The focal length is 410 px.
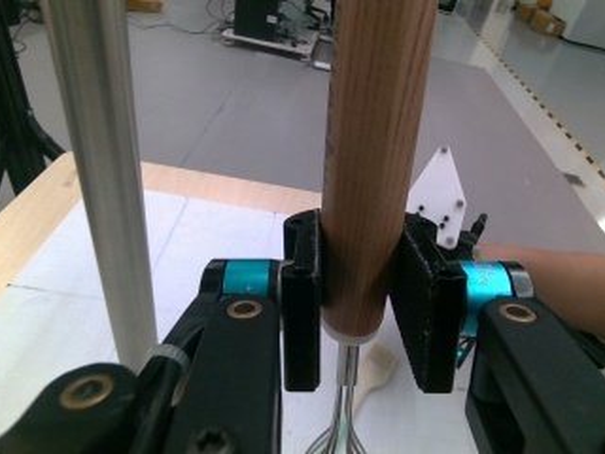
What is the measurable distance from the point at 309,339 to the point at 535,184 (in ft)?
8.106

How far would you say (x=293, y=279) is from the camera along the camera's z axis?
79 mm

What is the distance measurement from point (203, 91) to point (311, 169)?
897mm

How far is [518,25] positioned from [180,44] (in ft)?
15.417

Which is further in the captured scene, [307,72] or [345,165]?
[307,72]

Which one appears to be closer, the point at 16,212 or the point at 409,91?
the point at 409,91

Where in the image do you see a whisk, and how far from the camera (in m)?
(375, 161), 0.082 m

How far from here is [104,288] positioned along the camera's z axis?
6.23 inches

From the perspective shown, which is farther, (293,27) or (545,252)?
(293,27)

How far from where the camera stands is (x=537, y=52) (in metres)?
4.712

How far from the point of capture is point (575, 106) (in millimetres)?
3374

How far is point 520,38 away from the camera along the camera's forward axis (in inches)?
198.48

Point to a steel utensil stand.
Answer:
(101,171)

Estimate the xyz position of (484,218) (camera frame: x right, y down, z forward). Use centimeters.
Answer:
(16.0, -0.7, 35.3)

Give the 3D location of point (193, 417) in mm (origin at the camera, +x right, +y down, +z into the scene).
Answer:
(-13, 23, 50)

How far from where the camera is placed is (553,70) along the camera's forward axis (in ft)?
13.727

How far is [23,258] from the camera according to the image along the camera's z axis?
48.2cm

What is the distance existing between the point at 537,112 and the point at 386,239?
3.622 metres

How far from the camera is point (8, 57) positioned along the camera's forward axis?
109.8cm
